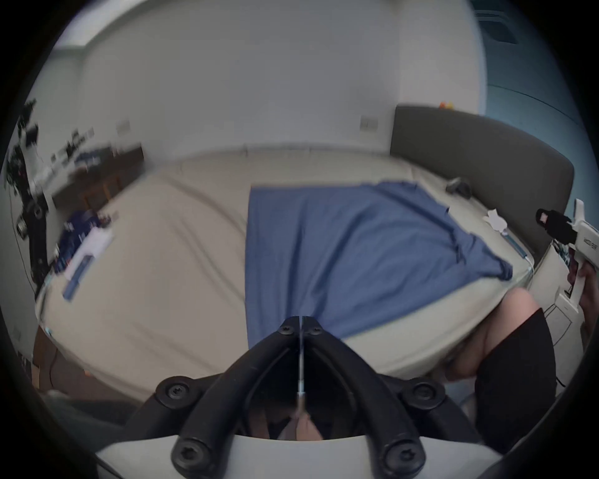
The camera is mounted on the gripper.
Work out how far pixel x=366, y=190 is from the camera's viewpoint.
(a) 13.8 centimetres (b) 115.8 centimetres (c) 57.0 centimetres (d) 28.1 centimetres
(c)

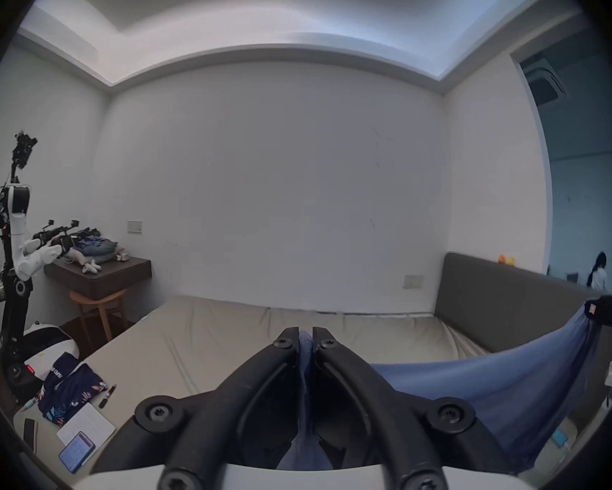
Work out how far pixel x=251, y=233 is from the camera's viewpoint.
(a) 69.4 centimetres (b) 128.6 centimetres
(b)

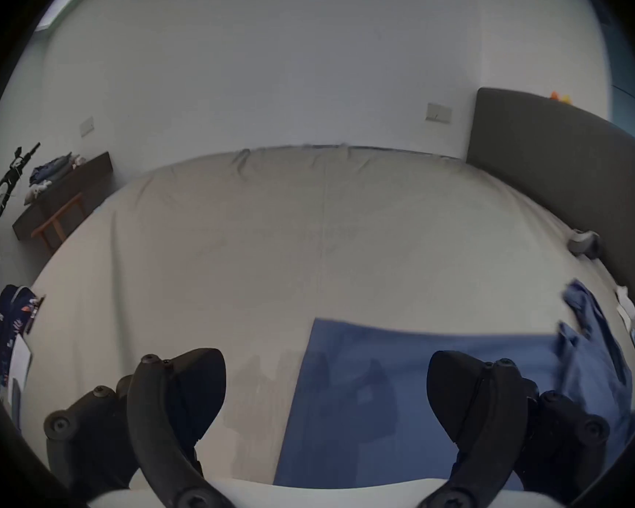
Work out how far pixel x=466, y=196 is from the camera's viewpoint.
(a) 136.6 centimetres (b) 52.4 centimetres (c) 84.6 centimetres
(b)

